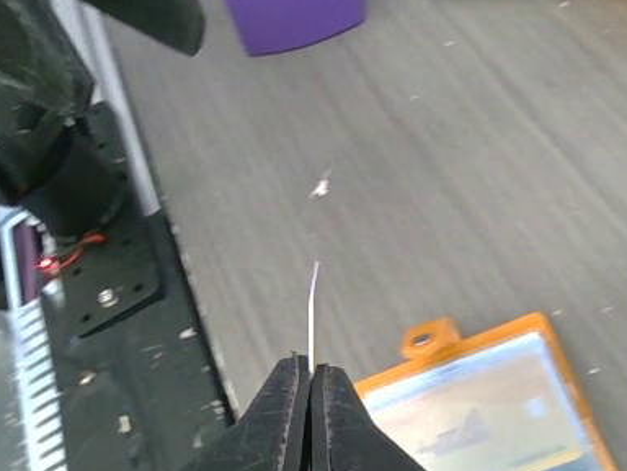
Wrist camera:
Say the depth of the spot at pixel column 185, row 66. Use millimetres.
Approx. 563 mm
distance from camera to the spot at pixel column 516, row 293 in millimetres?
Approx. 360 mm
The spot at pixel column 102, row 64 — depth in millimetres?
Approx. 605 mm
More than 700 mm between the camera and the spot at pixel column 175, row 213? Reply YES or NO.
NO
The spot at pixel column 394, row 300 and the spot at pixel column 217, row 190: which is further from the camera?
The spot at pixel column 217, row 190
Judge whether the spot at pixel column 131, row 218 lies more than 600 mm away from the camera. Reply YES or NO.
NO
